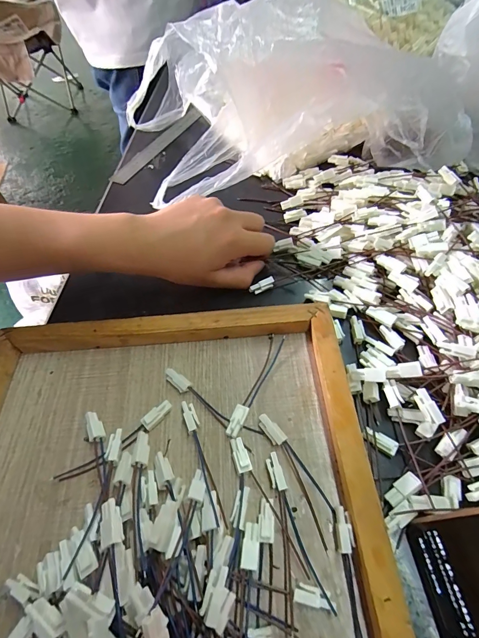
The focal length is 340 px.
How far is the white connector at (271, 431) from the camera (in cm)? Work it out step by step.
Edge pixels: (260, 415), (283, 444)
True size ≈ 2.8 cm
Size in pixels = sqrt((283 - 260)^2 + (444 - 415)^2) = 37 px
Distance = focal length * true size / size in pixels = 340 * 2.8 / 37 = 25.7 cm
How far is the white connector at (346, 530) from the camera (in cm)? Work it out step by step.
Edge pixels: (340, 505), (348, 555)
True size ≈ 3.2 cm
Size in pixels = sqrt((348 - 340)^2 + (555 - 505)^2) = 51 px
Distance = focal length * true size / size in pixels = 340 * 3.2 / 51 = 21.3 cm
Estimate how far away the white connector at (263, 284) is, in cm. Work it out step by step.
Edge pixels: (249, 292), (274, 280)
True size ≈ 2.8 cm
Size in pixels = sqrt((274 - 249)^2 + (292 - 280)^2) = 28 px
Distance = focal length * true size / size in pixels = 340 * 2.8 / 28 = 34.0 cm
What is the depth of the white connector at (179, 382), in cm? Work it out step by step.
Edge pixels: (166, 369), (188, 390)
True size ≈ 2.6 cm
Size in pixels = sqrt((188 - 166)^2 + (390 - 369)^2) = 30 px
Distance = focal length * true size / size in pixels = 340 * 2.6 / 30 = 29.5 cm
